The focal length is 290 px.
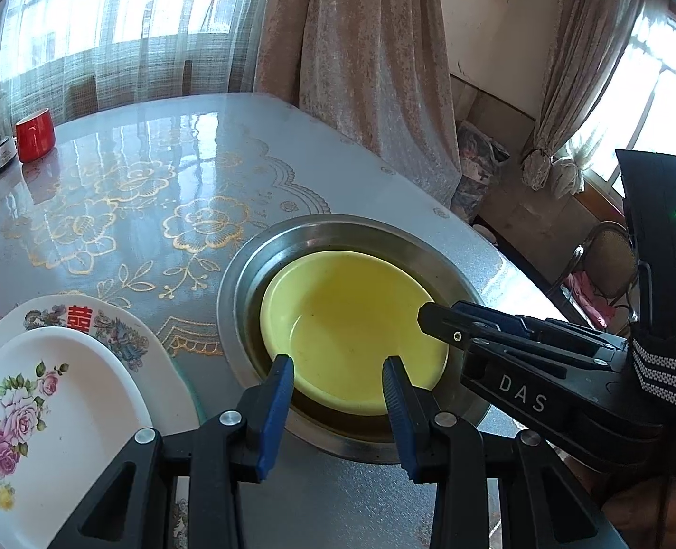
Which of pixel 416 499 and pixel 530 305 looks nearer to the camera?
pixel 416 499

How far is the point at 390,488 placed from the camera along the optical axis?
0.450 ft

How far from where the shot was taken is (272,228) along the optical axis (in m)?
0.189

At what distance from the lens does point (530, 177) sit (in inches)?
55.40

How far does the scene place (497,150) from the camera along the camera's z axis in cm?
158.4

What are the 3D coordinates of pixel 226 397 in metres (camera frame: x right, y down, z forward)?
(-0.067, 0.073, 0.155)

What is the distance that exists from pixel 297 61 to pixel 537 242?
1778mm

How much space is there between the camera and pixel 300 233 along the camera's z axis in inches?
7.70

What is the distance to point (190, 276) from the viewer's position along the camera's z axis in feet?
0.692

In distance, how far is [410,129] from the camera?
107.5 centimetres

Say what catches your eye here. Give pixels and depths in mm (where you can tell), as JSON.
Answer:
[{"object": "yellow bowl", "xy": [350, 325], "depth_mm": 207}, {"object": "wide steel basin", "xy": [245, 268], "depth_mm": 162}, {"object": "white rose-patterned plate", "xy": [55, 420]}, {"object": "decorated plate", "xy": [117, 325], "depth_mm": 125}, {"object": "red cup", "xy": [35, 135]}]

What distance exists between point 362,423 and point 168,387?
0.313 feet

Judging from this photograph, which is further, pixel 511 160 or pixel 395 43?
pixel 511 160

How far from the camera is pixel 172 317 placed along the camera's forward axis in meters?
0.182

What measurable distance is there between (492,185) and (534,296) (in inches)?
71.64

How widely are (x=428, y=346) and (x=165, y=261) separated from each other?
0.702 ft

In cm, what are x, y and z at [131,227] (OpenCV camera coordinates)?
(-20.1, -4.9, 23.2)
